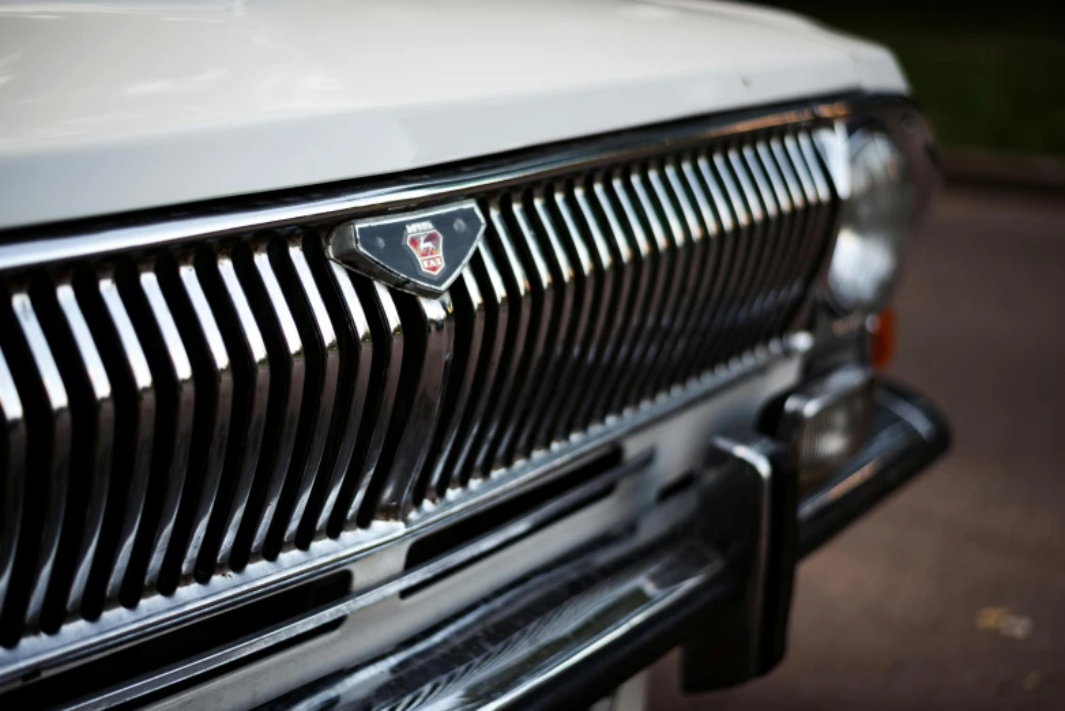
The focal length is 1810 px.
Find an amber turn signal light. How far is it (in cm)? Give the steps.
Position in the image: (881, 338)
Edge pixels: (880, 369), (885, 308)
Size in the image = sqrt((885 - 880)^2 + (369 - 308)^2) = 61 px
Real size ≈ 6.6 cm
Distance = focal length * real size / size in the image = 1810 * 6.6 / 61 = 195.8 cm
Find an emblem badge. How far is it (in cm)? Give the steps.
Position in the image: (411, 247)
Edge pixels: (330, 255), (482, 236)
Size in the image = sqrt((482 - 330)^2 + (255 - 236)^2) = 153 px
Real size ≈ 11.1 cm
Distance = focal length * real size / size in the image = 1810 * 11.1 / 153 = 131.3 cm
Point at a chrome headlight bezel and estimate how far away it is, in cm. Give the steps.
Position in the image: (875, 200)
Edge pixels: (853, 315), (894, 102)
Size in the image = sqrt((894 - 853)^2 + (315 - 102)^2) = 217 px
Real size ≈ 21.1 cm
Distance = focal length * real size / size in the image = 1810 * 21.1 / 217 = 176.0 cm
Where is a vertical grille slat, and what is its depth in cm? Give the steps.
Position in the image: (82, 446)
Edge pixels: (68, 274), (79, 606)
Size in the image = sqrt((79 - 68)^2 + (606 - 274)^2) = 332 px
Real size ≈ 21.7 cm
Distance = focal length * real size / size in the image = 1810 * 21.7 / 332 = 118.3 cm
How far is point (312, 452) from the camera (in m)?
1.288
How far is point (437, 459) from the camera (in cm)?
139.3
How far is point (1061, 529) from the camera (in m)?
2.529
